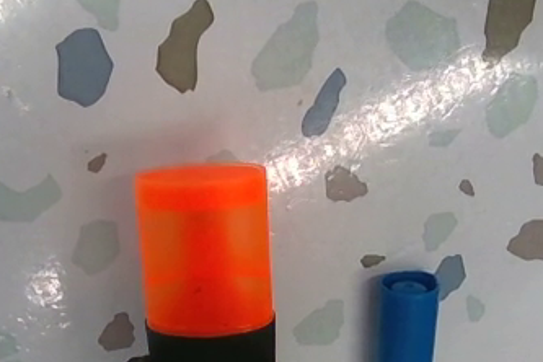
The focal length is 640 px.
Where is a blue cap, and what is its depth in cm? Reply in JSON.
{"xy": [405, 330], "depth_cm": 15.7}
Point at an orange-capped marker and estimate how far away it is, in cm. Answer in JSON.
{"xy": [201, 211], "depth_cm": 11.9}
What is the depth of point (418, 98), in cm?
14.9
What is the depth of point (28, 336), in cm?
15.6
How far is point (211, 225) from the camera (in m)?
0.12
